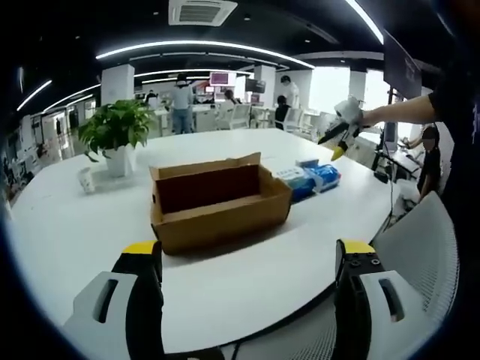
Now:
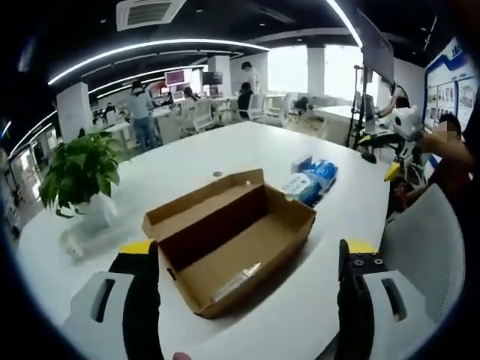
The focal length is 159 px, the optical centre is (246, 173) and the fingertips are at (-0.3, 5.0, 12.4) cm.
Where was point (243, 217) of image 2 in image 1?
[233, 187]
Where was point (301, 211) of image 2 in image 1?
[280, 187]
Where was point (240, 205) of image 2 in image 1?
[232, 175]
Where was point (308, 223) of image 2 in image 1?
[282, 196]
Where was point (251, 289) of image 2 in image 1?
[214, 238]
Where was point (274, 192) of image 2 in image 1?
[264, 171]
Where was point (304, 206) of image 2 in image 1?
[284, 184]
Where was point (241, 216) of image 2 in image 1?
[232, 185]
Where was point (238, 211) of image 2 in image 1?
[230, 179]
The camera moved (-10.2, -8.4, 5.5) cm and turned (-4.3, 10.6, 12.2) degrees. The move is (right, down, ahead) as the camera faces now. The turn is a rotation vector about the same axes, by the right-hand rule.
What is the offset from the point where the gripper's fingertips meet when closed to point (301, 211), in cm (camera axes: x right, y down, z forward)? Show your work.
In image 1: (280, 187)
Lens distortion: small
With the camera's turn undone = (280, 187) rotated by (4.3, -10.6, -12.2) degrees = (251, 171)
Shift in x = 251 - 301 = -50 px
Pixels from centre = 251 - 246 = 5 px
Depth = (focal length * move right - pixels from centre * move ahead) / shift = (159 * (-10.2) - 5 * 5.5) / (-50) = (-1621.8 - 27.5) / (-50) = -1649.3 / (-50) = 33.0 cm
Right of the camera ~ 12.2 cm
Down from the camera ~ 8.2 cm
Offset = (right, down, depth) - fingertips = (12.2, 8.2, 33.0) - (-0.3, 5.0, 12.4) = (12.5, 3.2, 20.6) cm
Between the fingers? no
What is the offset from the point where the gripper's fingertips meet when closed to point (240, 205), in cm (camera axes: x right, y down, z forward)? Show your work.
In image 1: (232, 175)
Lens distortion: small
With the camera's turn undone = (232, 175) rotated by (4.3, -10.6, -12.2) degrees = (201, 169)
Shift in x = 201 - 240 = -39 px
Pixels from centre = 201 - 246 = -45 px
Depth = (focal length * move right - pixels from centre * move ahead) / shift = (159 * (-10.2) - (-45) * 5.5) / (-39) = (-1621.8 - (-247.5)) / (-39) = -1374.3 / (-39) = 35.2 cm
Right of the camera ~ -1.4 cm
Down from the camera ~ 7.2 cm
Offset = (right, down, depth) - fingertips = (-1.4, 7.2, 35.2) - (-0.3, 5.0, 12.4) = (-1.1, 2.2, 22.8) cm
Between the fingers? no
